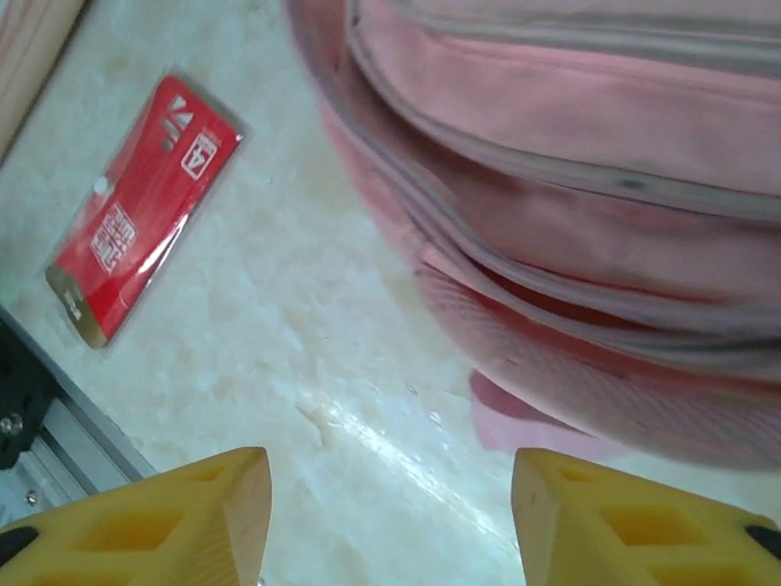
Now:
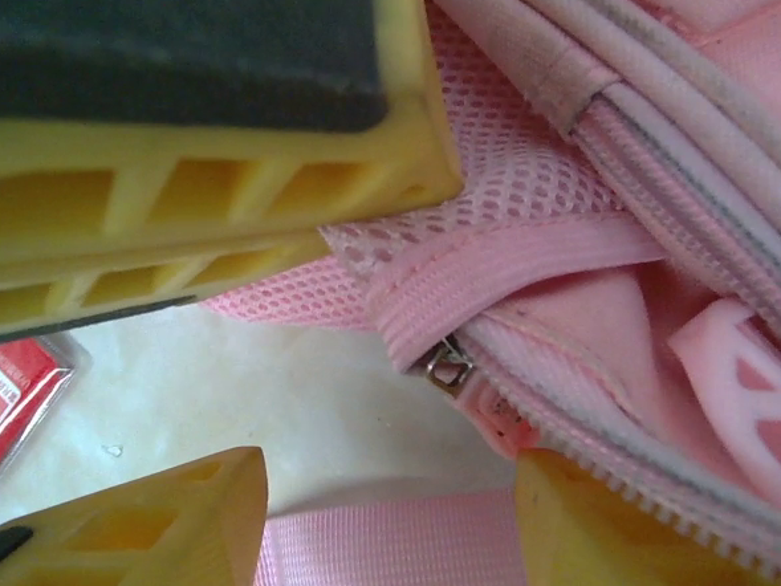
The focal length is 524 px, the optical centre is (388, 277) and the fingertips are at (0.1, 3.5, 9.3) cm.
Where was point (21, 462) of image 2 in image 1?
[217, 191]
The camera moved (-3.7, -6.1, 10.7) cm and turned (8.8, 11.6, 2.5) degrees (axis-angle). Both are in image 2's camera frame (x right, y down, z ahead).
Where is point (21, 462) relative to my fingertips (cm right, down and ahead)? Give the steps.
Same point in image 1: (217, 191)
Lens distortion: small
Without the rotation = (217, 191) rotated by (-8.8, -11.6, -2.5) degrees = (90, 279)
Disparity in y = 279 - 462 = -183 px
Pixels from centre = 279 - 277 = 2 px
Depth = (focal length * move down - pixels from centre * move ahead) / disparity = (524 * (-6.1) - 2 * 10.7) / (-183) = (-3196.4 - 21.4) / (-183) = -3217.8 / (-183) = 17.6 cm
Right of the camera ~ -12.5 cm
Down from the camera ~ 6.3 cm
From the fingertips = (right, down, depth) - fingertips = (-12.5, 6.3, 17.6) - (0.1, 3.5, 9.3) = (-12.6, 2.8, 8.3) cm
Between the fingers? no
